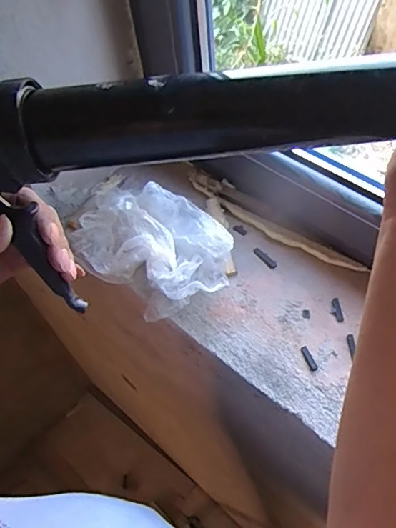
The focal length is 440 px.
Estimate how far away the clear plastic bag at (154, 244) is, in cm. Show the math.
Edge pixels: (99, 190), (214, 291)
Real span ≈ 20.8 cm
Span in pixels = √((214 - 99)² + (291 - 190)²) = 153 px
Depth = focal length × real span / span in pixels = 440 × 20.8 / 153 = 59.8 cm
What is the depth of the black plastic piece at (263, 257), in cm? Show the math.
Edge pixels: (254, 248), (275, 267)
Real span ≈ 4.1 cm
Span in pixels = √((275 - 254)² + (267 - 248)²) = 28 px
Depth = focal length × real span / span in pixels = 440 × 4.1 / 28 = 64.4 cm
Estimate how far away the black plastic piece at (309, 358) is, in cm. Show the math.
Edge pixels: (302, 346), (316, 371)
Real span ≈ 3.5 cm
Span in pixels = √((316 - 302)² + (371 - 346)²) = 29 px
Depth = focal length × real span / span in pixels = 440 × 3.5 / 29 = 53.1 cm
